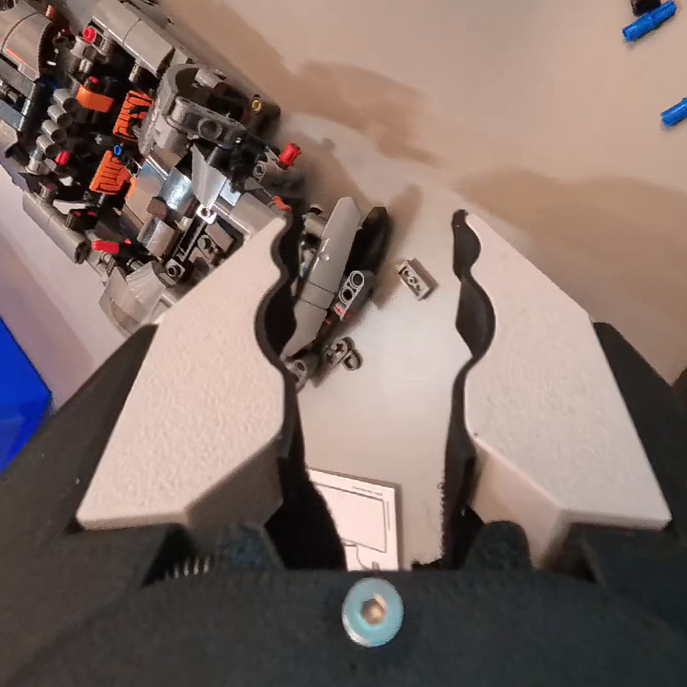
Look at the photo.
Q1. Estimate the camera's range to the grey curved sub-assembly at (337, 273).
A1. about 19.3 centimeters

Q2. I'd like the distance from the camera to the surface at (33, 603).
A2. about 6.1 centimeters

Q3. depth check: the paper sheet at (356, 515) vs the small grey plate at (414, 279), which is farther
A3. the paper sheet

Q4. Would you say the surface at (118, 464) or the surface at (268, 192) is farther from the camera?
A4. the surface at (268, 192)

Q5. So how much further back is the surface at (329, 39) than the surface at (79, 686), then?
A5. about 15.3 centimeters

